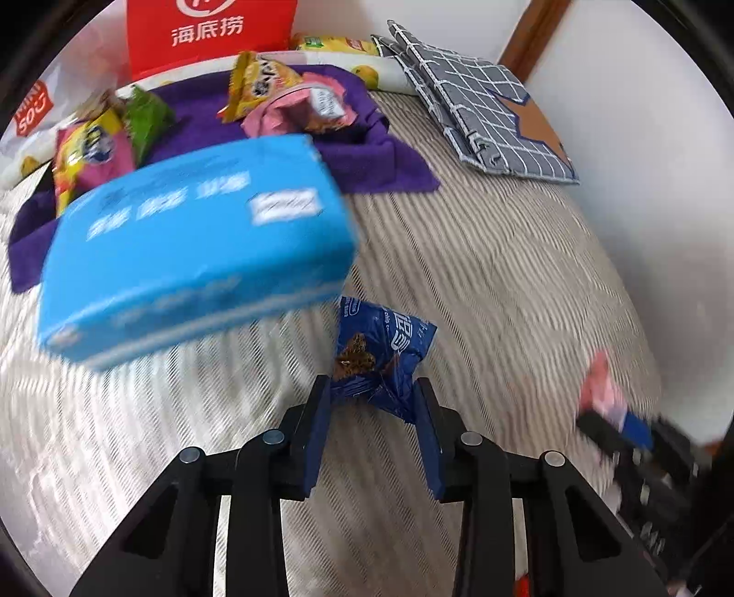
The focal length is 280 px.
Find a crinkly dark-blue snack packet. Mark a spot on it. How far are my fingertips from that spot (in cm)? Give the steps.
Where the fingertips would meet: pixel (371, 386), depth ~ 13.1 cm
Crinkly dark-blue snack packet: pixel (383, 353), depth ~ 13.0 cm
Ahead = object depth - fingertip depth = 13.0 - 13.1 = -0.1 cm
Right of the fingertips ~ 0.5 cm
Down from the fingertips ~ -1.6 cm
Straight-line distance = sqrt(ahead**2 + right**2 + down**2) = sqrt((-0.1)**2 + 0.5**2 + (-1.6)**2) = 1.7 cm
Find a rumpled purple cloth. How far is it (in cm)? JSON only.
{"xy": [367, 152], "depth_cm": 16.7}
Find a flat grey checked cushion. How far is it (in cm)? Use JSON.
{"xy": [482, 106], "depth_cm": 28.6}
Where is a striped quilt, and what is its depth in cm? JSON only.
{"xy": [504, 275], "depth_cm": 20.2}
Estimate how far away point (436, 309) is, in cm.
17.0
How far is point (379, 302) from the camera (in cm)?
16.1
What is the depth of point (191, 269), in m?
0.085
